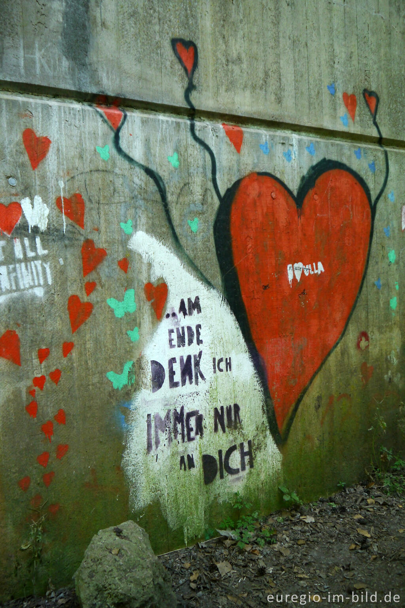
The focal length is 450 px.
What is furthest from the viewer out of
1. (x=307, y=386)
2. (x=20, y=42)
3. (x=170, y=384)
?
(x=307, y=386)

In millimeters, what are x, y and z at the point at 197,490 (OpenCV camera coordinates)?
(-36, 1256, 3064)

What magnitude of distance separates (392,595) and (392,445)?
5.42 ft

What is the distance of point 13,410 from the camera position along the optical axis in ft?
8.13

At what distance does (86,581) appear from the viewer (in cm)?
224

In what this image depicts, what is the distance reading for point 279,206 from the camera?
342 centimetres

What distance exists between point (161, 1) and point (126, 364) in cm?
231

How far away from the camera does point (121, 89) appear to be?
2762mm

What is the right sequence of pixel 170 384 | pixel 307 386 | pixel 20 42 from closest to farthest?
pixel 20 42 → pixel 170 384 → pixel 307 386

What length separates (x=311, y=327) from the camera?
142 inches

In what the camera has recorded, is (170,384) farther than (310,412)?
No

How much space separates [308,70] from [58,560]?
12.4 ft

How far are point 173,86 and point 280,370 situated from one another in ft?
6.97

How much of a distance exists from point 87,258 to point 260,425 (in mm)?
1733

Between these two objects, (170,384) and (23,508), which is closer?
(23,508)

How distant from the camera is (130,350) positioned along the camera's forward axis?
112 inches

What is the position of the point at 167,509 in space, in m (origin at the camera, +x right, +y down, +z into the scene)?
(-0.23, 1.34, 2.95)

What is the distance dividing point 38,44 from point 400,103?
3.14 m

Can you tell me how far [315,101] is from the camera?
3564mm

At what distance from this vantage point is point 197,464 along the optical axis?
10.0 ft

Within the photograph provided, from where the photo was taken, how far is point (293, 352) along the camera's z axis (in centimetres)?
352

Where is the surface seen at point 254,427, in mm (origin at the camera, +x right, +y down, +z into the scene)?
(380, 900, 3316)

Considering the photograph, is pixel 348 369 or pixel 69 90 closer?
pixel 69 90
